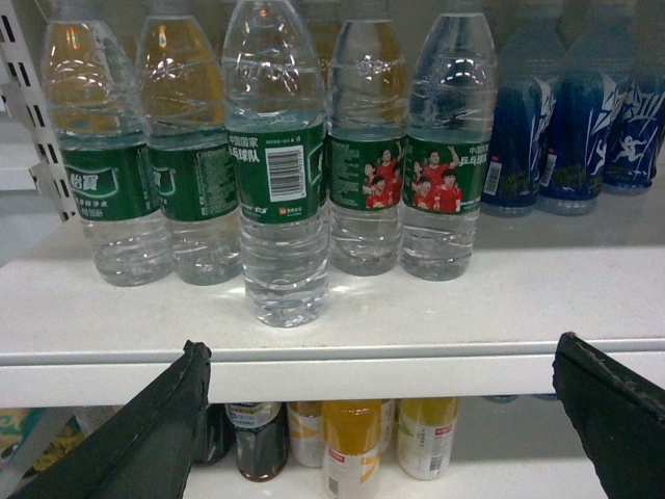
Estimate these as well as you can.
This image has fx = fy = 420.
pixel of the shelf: (416,333)
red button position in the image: Can't see any red button
